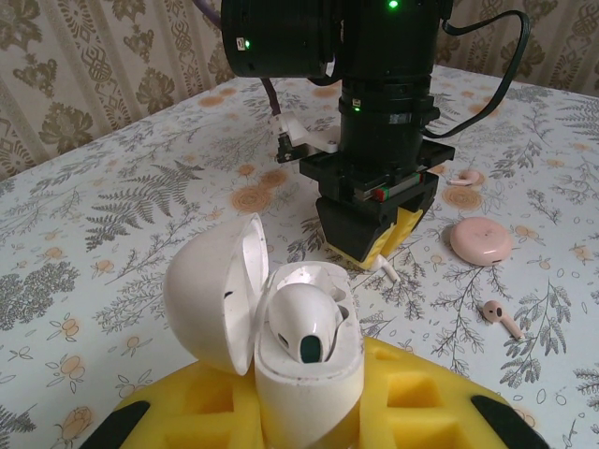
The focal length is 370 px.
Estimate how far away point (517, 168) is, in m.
0.410
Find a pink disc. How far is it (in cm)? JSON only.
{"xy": [481, 240], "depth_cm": 30.4}
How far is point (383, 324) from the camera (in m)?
0.273
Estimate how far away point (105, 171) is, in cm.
44.2
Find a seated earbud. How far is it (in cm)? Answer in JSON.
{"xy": [304, 323], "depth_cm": 6.2}
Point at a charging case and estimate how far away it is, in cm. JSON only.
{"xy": [311, 398], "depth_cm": 5.8}
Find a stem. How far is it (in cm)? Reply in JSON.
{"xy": [387, 272], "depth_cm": 30.8}
